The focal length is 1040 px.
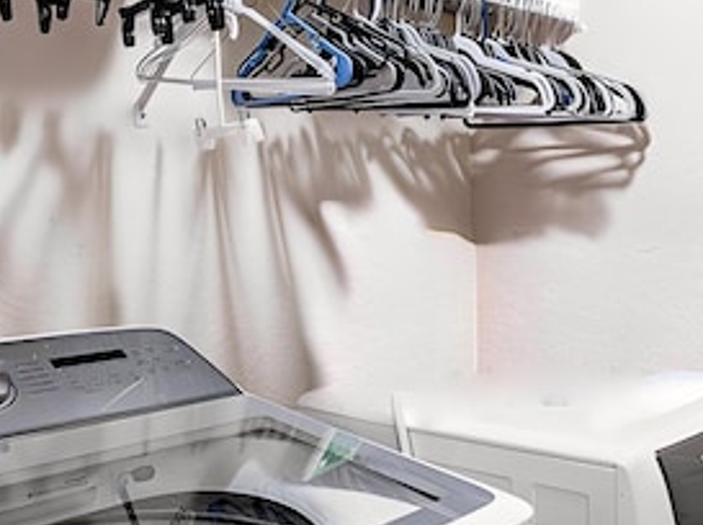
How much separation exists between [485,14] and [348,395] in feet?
2.90

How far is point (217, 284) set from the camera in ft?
6.82

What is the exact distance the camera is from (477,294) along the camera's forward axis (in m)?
2.66

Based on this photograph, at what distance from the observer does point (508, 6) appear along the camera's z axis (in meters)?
2.24

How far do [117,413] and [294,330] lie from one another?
2.56 ft

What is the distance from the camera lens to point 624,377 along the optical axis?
2.17m

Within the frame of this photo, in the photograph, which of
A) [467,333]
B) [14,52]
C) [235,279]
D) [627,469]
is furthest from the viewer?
[467,333]

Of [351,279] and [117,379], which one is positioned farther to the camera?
[351,279]

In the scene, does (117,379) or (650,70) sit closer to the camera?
(117,379)

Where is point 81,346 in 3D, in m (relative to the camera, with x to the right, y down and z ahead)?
(-0.39, 0.12, 1.56)

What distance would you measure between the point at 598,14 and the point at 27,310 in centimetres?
142

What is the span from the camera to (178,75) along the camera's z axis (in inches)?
78.9

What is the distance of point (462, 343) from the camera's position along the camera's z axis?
103 inches

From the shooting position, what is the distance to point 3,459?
1.34 m

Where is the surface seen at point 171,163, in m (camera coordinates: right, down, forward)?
(-0.34, -0.19, 1.99)

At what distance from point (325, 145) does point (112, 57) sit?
1.80 ft

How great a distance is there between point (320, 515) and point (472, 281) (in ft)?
4.76

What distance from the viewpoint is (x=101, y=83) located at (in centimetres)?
188

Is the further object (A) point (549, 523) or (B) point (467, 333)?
(B) point (467, 333)

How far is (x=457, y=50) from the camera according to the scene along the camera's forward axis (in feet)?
6.53

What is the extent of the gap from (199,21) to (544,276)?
121 centimetres

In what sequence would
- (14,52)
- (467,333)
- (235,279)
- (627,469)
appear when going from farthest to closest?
(467,333) > (235,279) > (14,52) > (627,469)

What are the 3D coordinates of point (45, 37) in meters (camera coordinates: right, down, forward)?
(-0.52, -0.38, 1.81)
